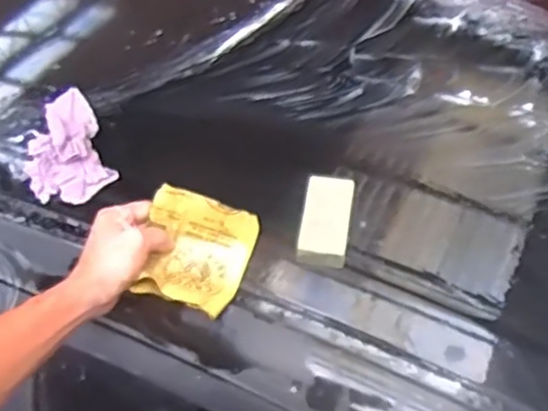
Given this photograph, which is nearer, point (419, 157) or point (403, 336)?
point (403, 336)

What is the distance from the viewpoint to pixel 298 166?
761mm

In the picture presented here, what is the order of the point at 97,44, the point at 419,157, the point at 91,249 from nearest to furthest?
the point at 91,249 < the point at 419,157 < the point at 97,44

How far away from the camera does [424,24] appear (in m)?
0.898

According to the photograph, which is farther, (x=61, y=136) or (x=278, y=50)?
(x=278, y=50)

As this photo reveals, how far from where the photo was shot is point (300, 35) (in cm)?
89.5

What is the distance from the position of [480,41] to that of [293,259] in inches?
17.03

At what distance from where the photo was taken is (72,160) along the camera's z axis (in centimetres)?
75.5

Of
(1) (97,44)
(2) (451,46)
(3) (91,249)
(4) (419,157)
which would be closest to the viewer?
(3) (91,249)

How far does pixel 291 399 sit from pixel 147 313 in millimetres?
183

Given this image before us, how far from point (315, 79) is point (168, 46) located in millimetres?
214

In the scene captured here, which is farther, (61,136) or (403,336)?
(61,136)

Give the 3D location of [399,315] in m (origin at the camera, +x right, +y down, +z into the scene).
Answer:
(0.128, 0.113, 0.665)

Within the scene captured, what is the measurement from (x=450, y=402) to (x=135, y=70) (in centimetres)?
57.0

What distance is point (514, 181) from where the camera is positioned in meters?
0.746

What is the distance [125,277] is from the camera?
630 millimetres

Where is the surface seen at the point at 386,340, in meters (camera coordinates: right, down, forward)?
(0.113, 0.136, 0.658)

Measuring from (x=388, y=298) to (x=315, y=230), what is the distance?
0.105 metres

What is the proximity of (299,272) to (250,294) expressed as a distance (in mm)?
56

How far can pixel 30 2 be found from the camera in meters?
1.776

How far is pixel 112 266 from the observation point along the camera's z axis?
0.628 metres

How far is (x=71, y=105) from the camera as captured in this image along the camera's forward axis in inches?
32.77

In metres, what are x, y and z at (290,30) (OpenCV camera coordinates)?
(0.023, -0.243, 0.901)
